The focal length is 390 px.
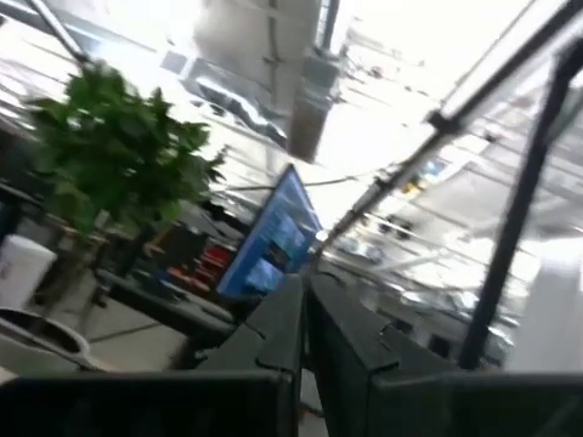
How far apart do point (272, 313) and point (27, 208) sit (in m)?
5.120

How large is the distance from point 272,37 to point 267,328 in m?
3.858

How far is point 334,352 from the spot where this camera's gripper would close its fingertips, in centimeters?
3.4

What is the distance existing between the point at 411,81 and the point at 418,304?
2.842m

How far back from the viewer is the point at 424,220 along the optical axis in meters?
5.044

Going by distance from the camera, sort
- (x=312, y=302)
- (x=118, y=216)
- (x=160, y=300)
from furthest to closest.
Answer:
(x=160, y=300)
(x=118, y=216)
(x=312, y=302)

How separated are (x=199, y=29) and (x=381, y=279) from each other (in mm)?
3627

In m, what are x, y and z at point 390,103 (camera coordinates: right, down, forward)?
(0.920, -1.074, 3.749)

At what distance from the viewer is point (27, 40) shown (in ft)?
15.044

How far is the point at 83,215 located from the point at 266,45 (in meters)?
3.656

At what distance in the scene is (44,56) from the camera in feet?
15.113

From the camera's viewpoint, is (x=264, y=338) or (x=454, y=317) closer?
(x=264, y=338)

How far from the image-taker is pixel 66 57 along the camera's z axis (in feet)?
15.089

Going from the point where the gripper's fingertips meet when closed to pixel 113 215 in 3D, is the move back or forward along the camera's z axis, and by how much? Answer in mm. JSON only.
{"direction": "forward", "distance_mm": 342}

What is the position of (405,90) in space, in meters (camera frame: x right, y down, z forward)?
(1.000, -1.135, 3.550)

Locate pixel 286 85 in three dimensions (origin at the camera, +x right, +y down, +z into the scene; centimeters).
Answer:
(-6.4, -138.8, 412.4)

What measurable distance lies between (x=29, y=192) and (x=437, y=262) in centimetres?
493.4

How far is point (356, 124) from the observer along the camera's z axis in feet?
13.556

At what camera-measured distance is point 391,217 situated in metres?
5.146

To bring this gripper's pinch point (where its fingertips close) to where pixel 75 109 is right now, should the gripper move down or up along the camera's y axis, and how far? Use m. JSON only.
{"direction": "up", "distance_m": 0.143}

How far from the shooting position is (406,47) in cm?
316.3

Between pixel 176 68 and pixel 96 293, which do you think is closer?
pixel 96 293

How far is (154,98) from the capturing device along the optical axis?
46.1 centimetres

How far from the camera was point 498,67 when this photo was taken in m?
1.946

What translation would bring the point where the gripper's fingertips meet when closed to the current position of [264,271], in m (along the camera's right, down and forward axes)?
(-0.099, 0.159, 1.224)

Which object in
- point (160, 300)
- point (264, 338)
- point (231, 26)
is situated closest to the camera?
point (264, 338)

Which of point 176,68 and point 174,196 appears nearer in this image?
point 174,196
